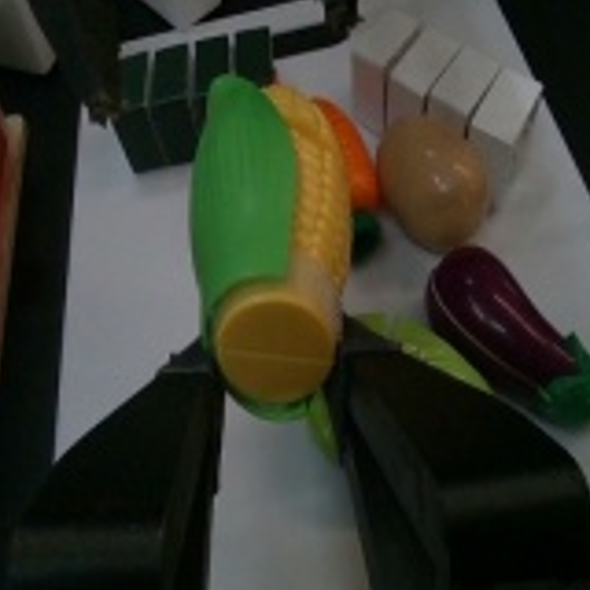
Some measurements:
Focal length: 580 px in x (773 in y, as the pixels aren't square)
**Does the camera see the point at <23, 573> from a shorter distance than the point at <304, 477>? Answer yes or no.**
yes

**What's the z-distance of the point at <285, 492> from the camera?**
It's roughly 9.2 inches from the lens.

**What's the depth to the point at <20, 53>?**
I'd estimate 13.6 inches.

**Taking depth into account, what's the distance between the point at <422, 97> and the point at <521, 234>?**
2.6 inches or so.

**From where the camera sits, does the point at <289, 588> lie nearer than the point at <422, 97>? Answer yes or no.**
yes

